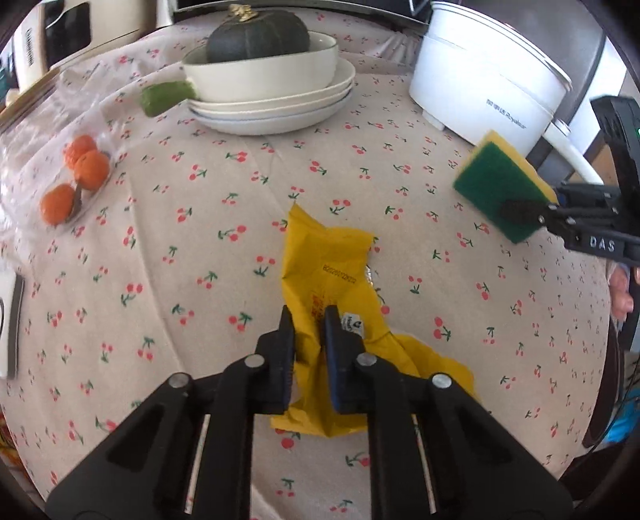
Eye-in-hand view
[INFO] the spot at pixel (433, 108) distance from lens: 0.25 m.
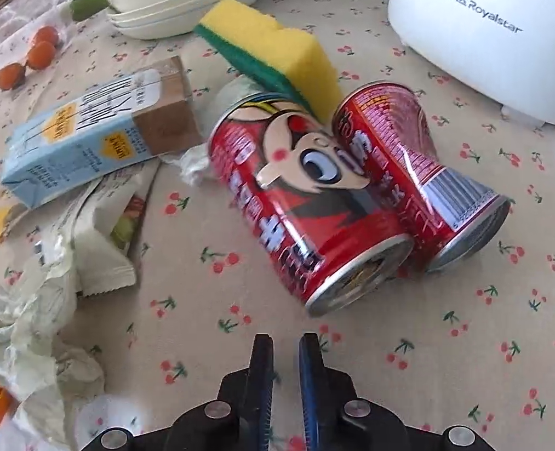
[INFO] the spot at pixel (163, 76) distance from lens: 0.16 m.
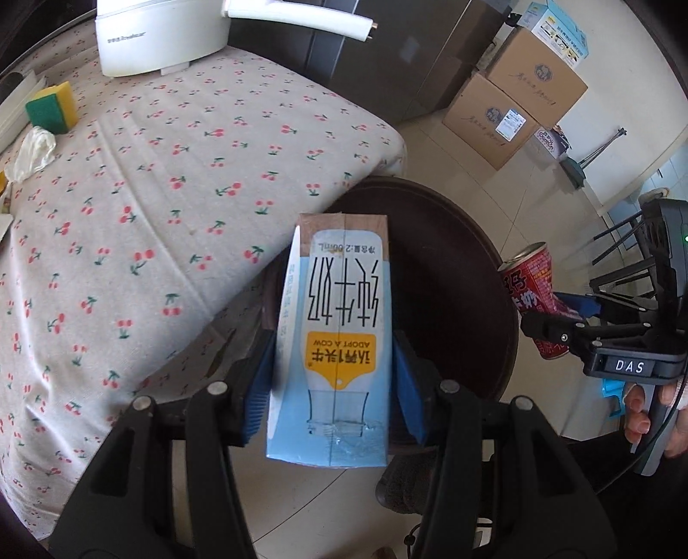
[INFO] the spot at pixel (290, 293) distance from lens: 0.11 m.
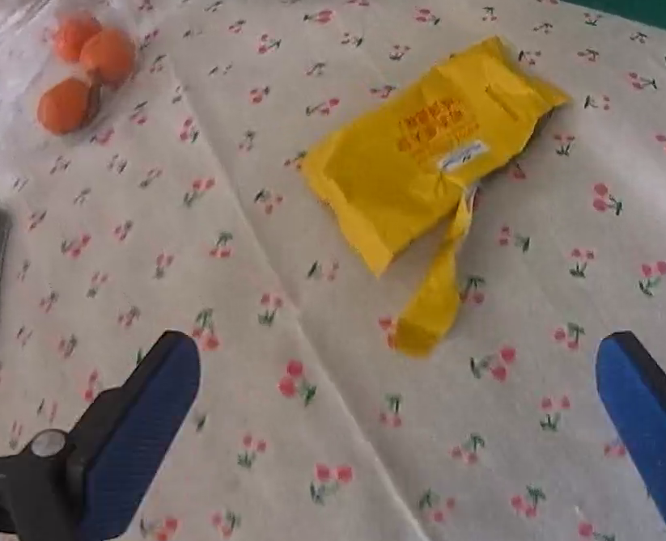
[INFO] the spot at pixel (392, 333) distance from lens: 0.19 m.
